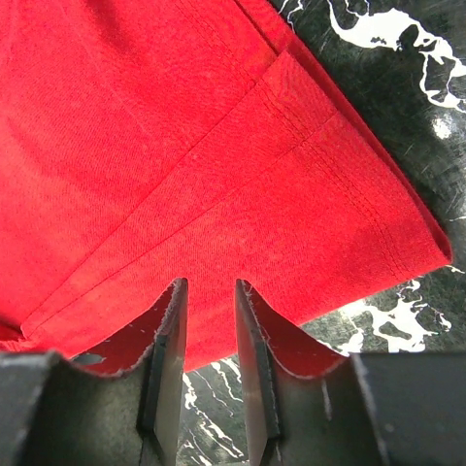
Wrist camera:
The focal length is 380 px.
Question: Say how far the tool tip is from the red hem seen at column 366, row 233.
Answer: 9.4 centimetres

